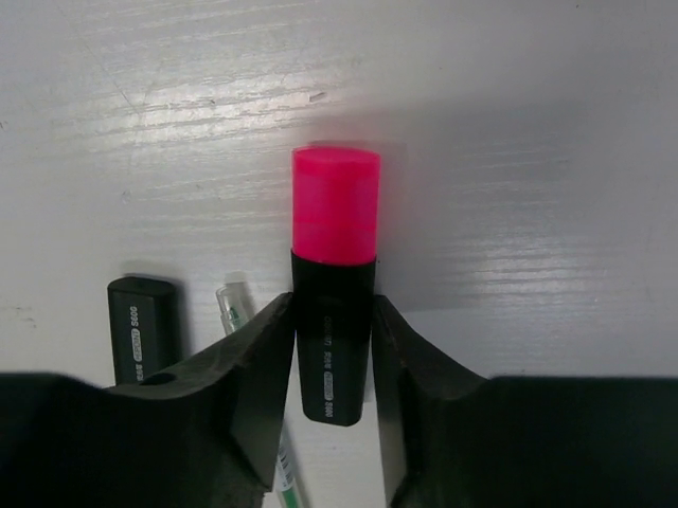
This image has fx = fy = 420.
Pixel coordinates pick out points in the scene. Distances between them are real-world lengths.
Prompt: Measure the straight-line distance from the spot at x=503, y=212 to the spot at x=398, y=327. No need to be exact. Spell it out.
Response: fifty-four millimetres

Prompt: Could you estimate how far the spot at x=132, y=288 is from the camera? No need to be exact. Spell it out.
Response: one hundred forty-five millimetres

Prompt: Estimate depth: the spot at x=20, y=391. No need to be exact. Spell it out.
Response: thirty-three millimetres

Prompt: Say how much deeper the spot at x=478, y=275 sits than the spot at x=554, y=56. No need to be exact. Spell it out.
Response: twenty-nine millimetres

